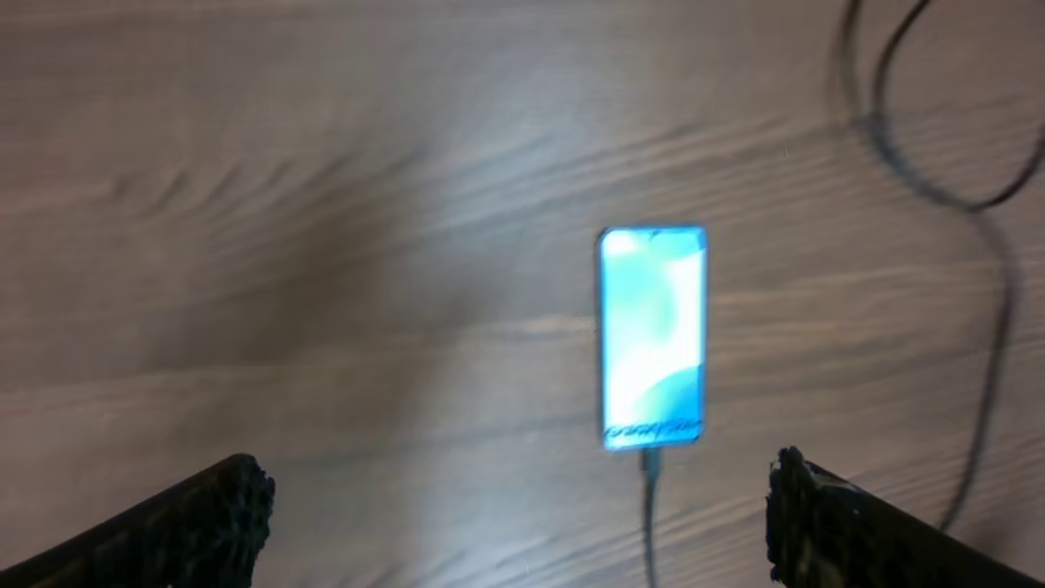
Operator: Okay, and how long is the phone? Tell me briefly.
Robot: It measures roughly 6.3 inches.
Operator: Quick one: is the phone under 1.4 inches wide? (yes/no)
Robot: No
